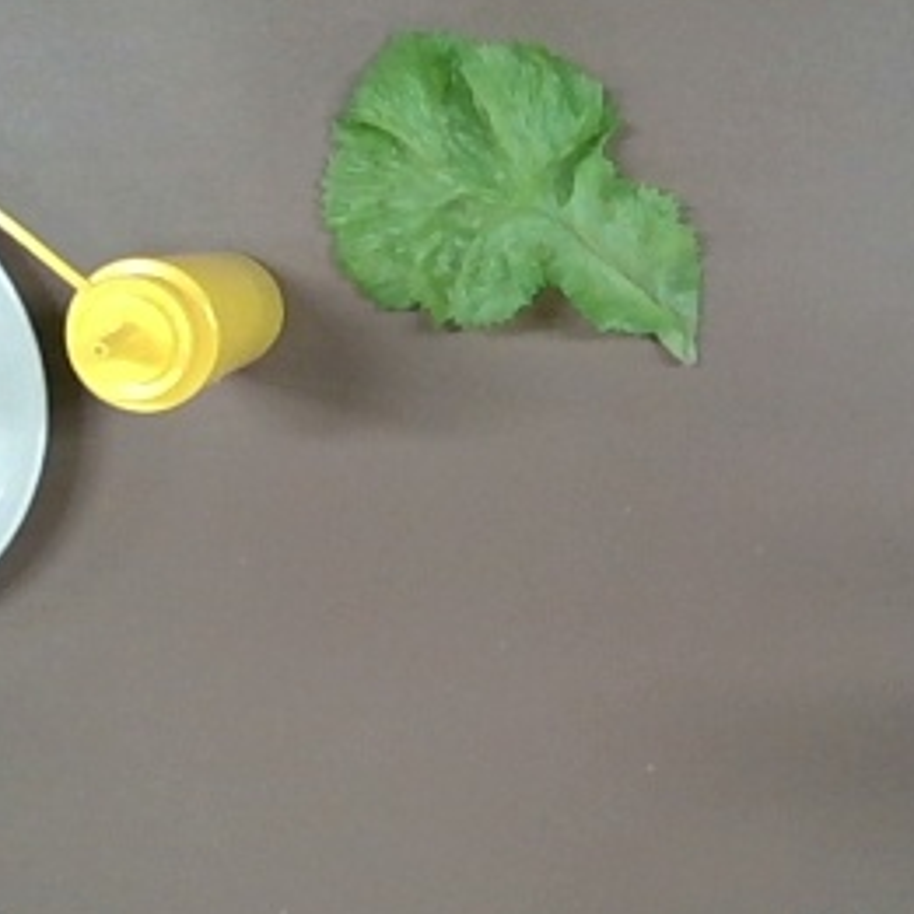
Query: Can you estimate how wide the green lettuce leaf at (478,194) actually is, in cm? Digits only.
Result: 14.2
